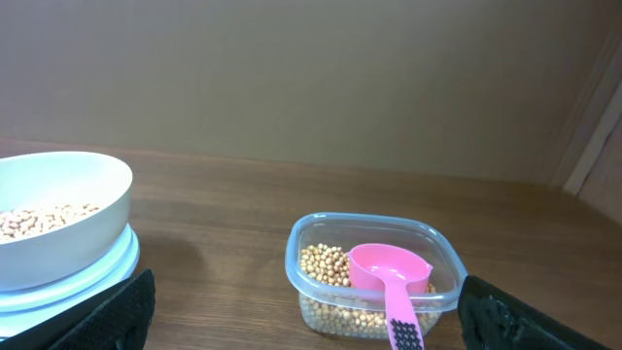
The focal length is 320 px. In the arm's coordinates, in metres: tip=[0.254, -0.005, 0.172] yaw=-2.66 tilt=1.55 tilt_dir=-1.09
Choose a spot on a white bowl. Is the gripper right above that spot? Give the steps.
White bowl: at (51, 179)
Going straight down, the gripper lands: below the picture
Offset right in the picture ≈ -0.277 m
Offset up in the picture ≈ 0.237 m
Picture right, in the arm's axes = (cos(yaw), sin(yaw)) = (cos(-2.66), sin(-2.66)) = (-0.886, -0.463)
Picture up, in the arm's axes = (-sin(yaw), cos(yaw)) = (0.463, -0.886)
Move = offset right * picture right + offset up * picture up = -0.277 * (-0.886, -0.463) + 0.237 * (0.463, -0.886) = (0.355, -0.082) m
Target = tip + move = (0.254, -0.005) + (0.355, -0.082) = (0.609, -0.087) m
Distance to move = sqrt(0.355^2 + (-0.082)^2) = 0.364 m
Lined up (within 0.02 m)? 0.364 >= 0.02, so no
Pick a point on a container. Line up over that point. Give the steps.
Container: at (333, 305)
Going straight down, the gripper lands: below the picture
Offset right in the picture ≈ 0.034 m
Offset up in the picture ≈ 0.121 m
Picture right, in the arm's axes = (cos(yaw), sin(yaw)) = (cos(-2.66), sin(-2.66)) = (-0.886, -0.463)
Picture up, in the arm's axes = (-sin(yaw), cos(yaw)) = (0.463, -0.886)
Move = offset right * picture right + offset up * picture up = 0.034 * (-0.886, -0.463) + 0.121 * (0.463, -0.886) = (0.026, -0.123) m
Target = tip + move = (0.254, -0.005) + (0.026, -0.123) = (0.280, -0.128) m
Distance to move = sqrt(0.026^2 + (-0.123)^2) = 0.126 m
Already lined up (within 0.02 m)? 0.126 >= 0.02, so no
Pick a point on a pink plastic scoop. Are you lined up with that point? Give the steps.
Pink plastic scoop: at (390, 268)
Going straight down, the gripper lands: below the picture
Offset right in the picture ≈ 0.095 m
Offset up in the picture ≈ 0.173 m
Picture right, in the arm's axes = (cos(yaw), sin(yaw)) = (cos(-2.66), sin(-2.66)) = (-0.886, -0.463)
Picture up, in the arm's axes = (-sin(yaw), cos(yaw)) = (0.463, -0.886)
Move = offset right * picture right + offset up * picture up = 0.095 * (-0.886, -0.463) + 0.173 * (0.463, -0.886) = (-0.004, -0.197) m
Target = tip + move = (0.254, -0.005) + (-0.004, -0.197) = (0.250, -0.202) m
Distance to move = sqrt((-0.004)^2 + (-0.197)^2) = 0.197 m
Lined up (within 0.02 m)? 0.197 >= 0.02, so no
